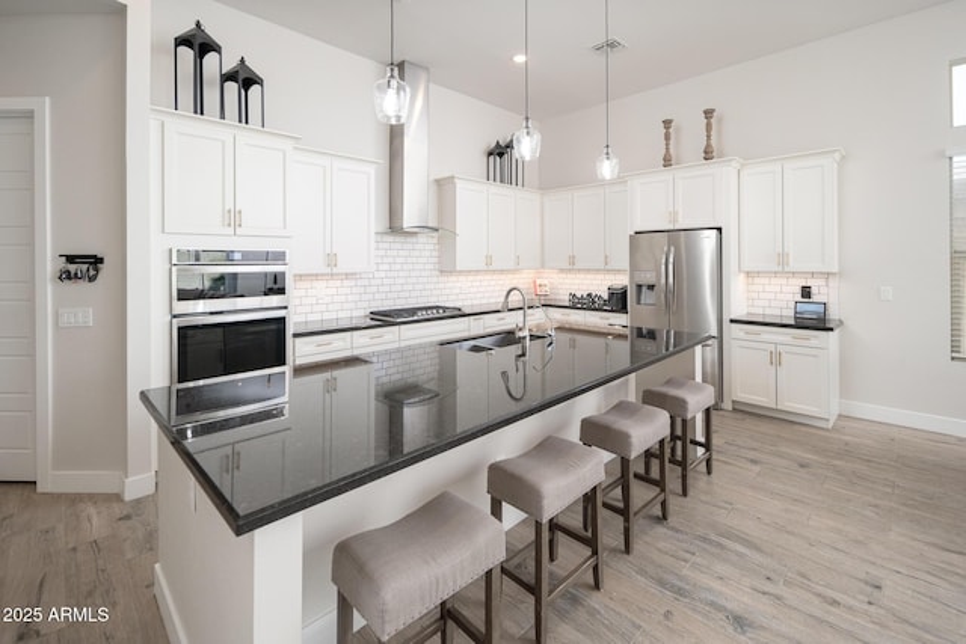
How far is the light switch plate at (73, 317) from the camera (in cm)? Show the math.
Edge pixels: (57, 318), (93, 317)
Real size ≈ 22.9 cm
Size in the image = sqrt((93 - 57)^2 + (318 - 317)^2) = 36 px
Focal length ≈ 490 px
Depth = focal length * real size / size in the image = 490 * 22.9 / 36 = 311.7 cm
